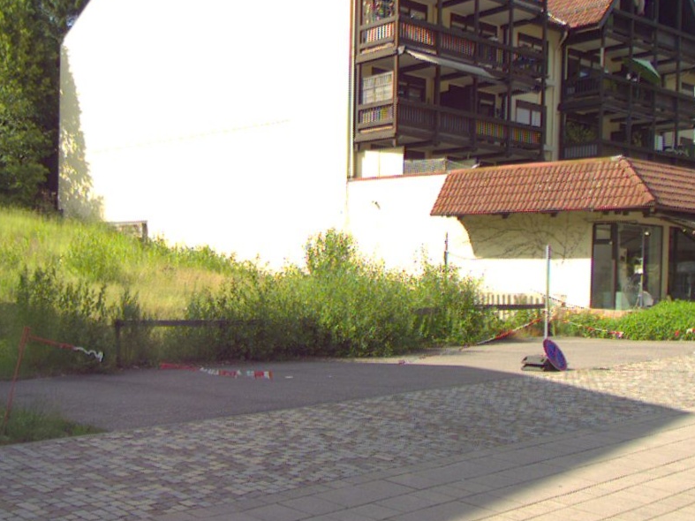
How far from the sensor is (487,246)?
95.4ft

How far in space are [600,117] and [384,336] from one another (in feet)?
93.6

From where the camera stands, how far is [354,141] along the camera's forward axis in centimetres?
3217

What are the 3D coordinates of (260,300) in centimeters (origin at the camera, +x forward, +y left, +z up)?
(1646, 165, -72)

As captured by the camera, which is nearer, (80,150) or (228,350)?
(228,350)

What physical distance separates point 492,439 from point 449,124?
25.3m

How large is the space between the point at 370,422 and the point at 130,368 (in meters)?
5.95

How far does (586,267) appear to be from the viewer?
27.4 metres

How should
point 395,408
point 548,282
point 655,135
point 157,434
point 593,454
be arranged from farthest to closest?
point 655,135 → point 548,282 → point 395,408 → point 593,454 → point 157,434

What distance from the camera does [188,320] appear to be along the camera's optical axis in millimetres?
15571

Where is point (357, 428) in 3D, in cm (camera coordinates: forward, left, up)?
(893, -8, -162)

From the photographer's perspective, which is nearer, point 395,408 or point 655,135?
point 395,408

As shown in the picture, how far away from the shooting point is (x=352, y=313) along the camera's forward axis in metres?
17.8

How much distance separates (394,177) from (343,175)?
210 cm

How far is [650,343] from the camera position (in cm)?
2112

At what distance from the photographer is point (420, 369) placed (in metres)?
14.6

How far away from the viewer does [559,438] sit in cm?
919

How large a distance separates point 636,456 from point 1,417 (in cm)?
583

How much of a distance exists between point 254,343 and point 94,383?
495 cm

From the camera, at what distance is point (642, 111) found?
42.2 meters

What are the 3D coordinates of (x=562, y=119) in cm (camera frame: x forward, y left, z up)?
(4159, -906, 590)

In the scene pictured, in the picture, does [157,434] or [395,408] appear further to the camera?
[395,408]

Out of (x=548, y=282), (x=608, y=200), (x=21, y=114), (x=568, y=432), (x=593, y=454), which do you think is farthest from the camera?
(x=21, y=114)
